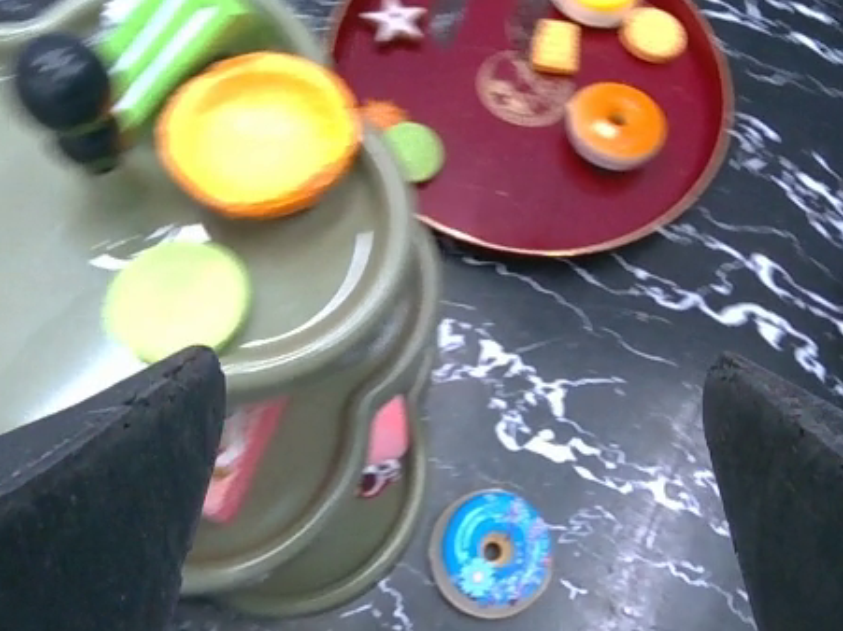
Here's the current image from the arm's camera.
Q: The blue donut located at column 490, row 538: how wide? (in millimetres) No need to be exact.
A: 67 mm.
